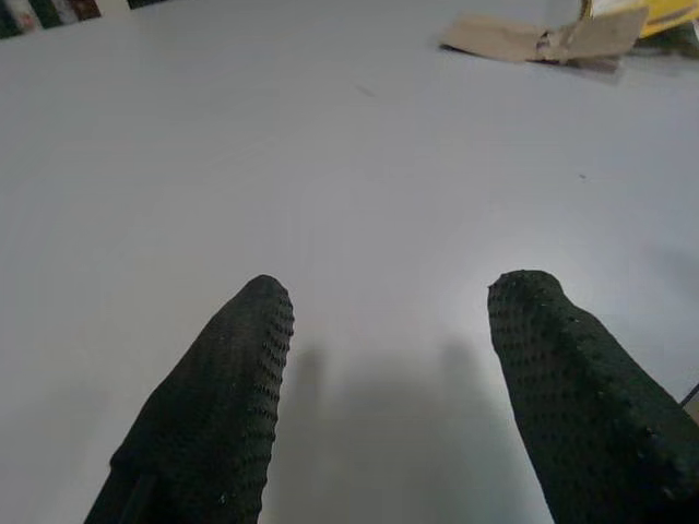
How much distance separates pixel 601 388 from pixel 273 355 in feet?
0.177

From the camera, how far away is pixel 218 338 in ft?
0.241

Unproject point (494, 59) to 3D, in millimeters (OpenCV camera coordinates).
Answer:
(120, -172, 383)

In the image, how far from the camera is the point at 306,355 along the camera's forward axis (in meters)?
0.177

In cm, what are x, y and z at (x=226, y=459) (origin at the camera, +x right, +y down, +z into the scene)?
(-1.8, 2.8, 6.2)

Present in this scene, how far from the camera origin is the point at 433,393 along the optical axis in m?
0.157

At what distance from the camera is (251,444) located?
71 mm

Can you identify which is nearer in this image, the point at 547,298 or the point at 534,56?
the point at 547,298

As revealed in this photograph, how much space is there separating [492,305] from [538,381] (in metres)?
0.027

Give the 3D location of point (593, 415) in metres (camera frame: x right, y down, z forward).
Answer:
(0.033, 0.022, 0.062)

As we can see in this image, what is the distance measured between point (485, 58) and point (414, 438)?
1.146 ft

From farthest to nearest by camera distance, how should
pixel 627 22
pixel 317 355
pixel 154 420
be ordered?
1. pixel 627 22
2. pixel 317 355
3. pixel 154 420

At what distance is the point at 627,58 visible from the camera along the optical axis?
36.5 centimetres

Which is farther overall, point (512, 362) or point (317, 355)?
point (317, 355)

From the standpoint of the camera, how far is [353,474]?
13.6 centimetres

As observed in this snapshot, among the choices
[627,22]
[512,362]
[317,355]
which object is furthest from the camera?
[627,22]

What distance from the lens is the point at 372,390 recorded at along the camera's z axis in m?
0.161

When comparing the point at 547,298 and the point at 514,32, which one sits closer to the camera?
the point at 547,298

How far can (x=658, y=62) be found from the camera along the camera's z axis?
35.3cm

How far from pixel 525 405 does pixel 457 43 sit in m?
0.388

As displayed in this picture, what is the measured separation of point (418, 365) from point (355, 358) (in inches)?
0.96

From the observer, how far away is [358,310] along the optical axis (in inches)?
7.51
